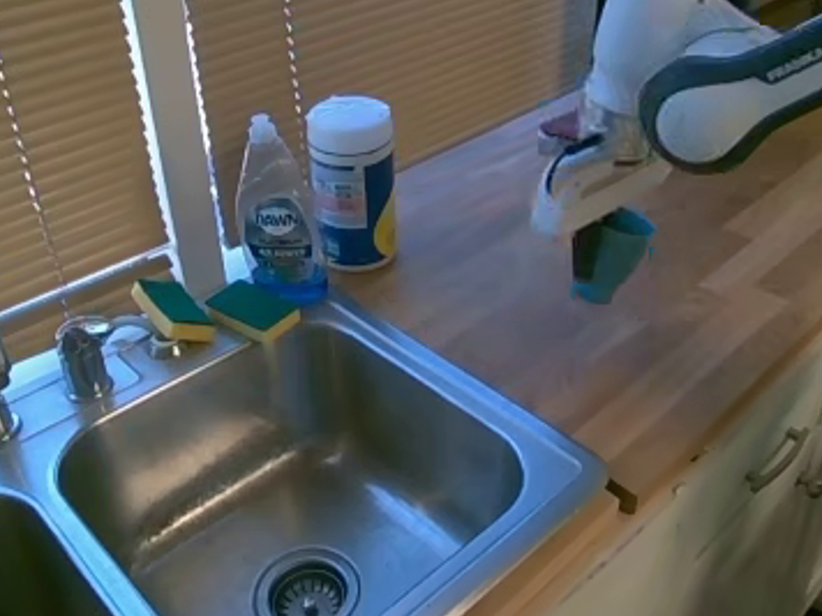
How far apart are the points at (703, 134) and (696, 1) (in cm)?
14.1
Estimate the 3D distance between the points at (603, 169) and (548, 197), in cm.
6.2
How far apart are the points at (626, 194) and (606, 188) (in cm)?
4.9
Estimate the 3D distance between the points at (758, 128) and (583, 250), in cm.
30.2
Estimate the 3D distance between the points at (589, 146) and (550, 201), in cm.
6.4
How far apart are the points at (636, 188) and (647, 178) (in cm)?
1.9
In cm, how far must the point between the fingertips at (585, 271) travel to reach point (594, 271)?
1.3
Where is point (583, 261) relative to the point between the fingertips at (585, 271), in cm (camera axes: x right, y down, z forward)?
-0.6, -1.1, -1.9
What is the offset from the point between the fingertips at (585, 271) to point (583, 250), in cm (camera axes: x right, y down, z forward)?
-0.7, -2.4, -2.9
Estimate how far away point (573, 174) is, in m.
0.88
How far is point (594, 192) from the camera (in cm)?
91.3
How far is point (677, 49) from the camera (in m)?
0.84
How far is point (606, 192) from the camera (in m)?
0.93
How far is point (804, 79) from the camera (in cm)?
70.6
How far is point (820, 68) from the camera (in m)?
0.70
